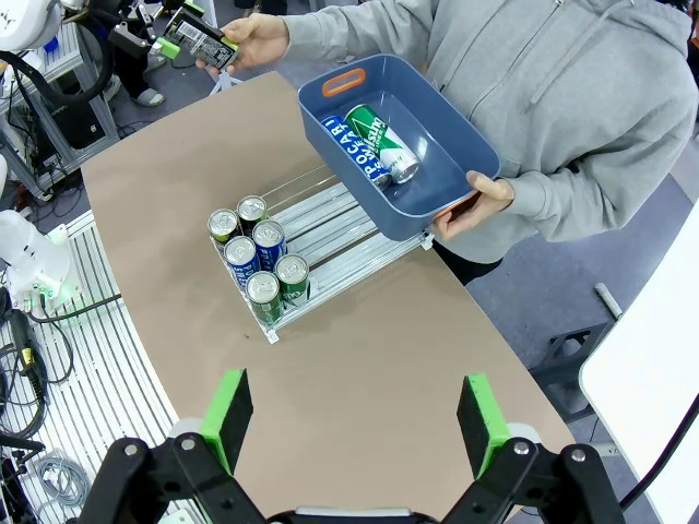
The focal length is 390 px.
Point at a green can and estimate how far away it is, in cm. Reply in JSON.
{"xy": [292, 268], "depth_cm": 60.7}
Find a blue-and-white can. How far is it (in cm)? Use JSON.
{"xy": [347, 139], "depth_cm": 55.7}
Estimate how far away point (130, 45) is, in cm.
40.2
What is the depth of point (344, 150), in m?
0.548
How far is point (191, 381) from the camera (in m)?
0.656
